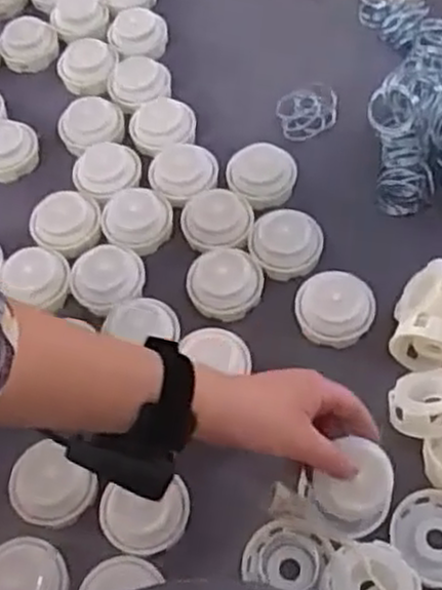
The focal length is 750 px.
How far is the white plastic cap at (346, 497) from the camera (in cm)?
50.2
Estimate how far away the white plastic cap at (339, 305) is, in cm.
59.9
